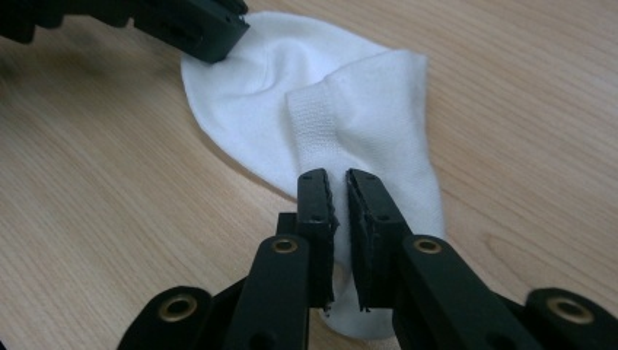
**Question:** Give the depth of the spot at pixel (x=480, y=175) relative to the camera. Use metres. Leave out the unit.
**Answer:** 0.124

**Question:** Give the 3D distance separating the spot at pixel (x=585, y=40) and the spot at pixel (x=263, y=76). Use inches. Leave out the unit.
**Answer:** 6.2

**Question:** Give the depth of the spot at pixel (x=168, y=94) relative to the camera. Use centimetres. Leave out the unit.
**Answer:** 14.1

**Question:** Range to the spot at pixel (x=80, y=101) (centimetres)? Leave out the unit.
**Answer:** 14.0

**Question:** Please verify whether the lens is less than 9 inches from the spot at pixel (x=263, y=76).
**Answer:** Yes

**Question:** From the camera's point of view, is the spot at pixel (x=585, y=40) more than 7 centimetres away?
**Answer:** Yes

